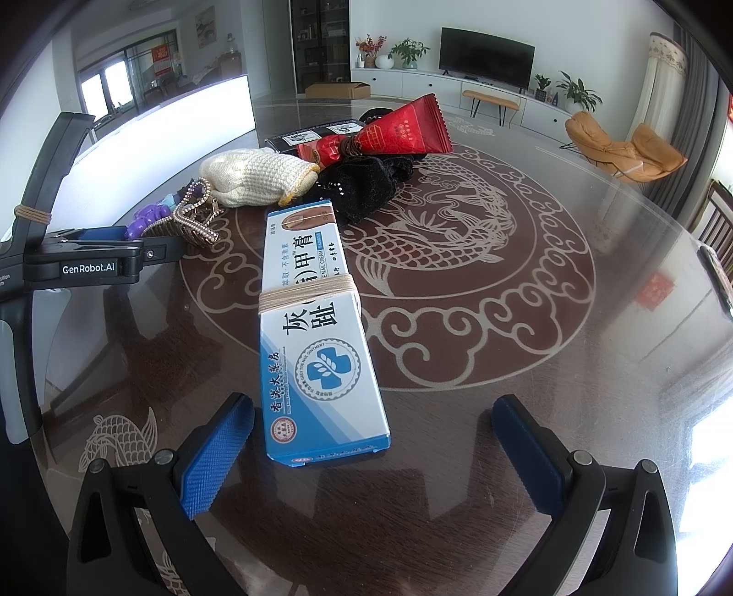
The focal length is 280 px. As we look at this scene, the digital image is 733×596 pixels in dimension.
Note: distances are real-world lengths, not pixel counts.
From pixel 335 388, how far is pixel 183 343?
10.3 centimetres

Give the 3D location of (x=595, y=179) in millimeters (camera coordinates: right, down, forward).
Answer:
(346, -209, 294)

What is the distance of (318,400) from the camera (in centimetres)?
9.0

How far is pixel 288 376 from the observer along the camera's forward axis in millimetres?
96

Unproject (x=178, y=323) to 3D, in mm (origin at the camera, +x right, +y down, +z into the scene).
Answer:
(-116, 5, 141)

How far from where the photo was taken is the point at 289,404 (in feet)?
0.294

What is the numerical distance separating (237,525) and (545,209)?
12.51 inches

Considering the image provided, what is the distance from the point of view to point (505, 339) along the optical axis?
136 millimetres

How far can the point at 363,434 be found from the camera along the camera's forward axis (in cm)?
8.3

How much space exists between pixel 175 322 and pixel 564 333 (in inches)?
9.13

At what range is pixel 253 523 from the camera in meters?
0.084

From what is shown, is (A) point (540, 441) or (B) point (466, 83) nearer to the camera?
(A) point (540, 441)

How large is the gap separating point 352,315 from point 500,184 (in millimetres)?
225

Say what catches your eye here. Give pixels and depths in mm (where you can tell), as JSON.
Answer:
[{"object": "blue-and-white ointment box", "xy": [316, 334], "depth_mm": 106}, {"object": "dark glass-topped table", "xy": [481, 275]}]

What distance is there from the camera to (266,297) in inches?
4.65

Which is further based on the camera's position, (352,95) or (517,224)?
(352,95)

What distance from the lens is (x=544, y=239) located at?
188 mm

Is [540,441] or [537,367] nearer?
[540,441]
